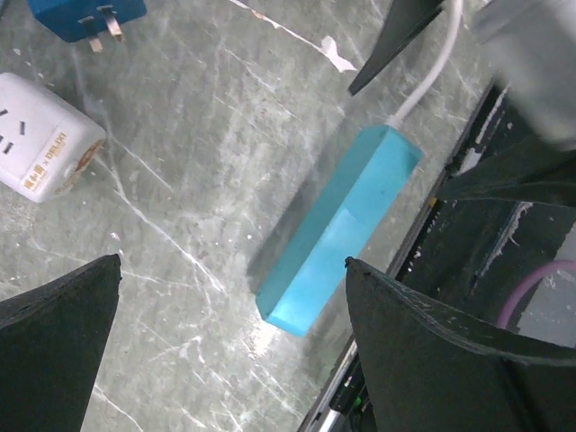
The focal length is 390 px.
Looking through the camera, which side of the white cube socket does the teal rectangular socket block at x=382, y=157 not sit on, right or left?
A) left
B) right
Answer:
A
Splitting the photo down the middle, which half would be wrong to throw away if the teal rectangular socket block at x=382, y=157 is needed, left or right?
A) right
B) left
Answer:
A
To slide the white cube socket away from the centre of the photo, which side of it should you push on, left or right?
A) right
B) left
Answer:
A
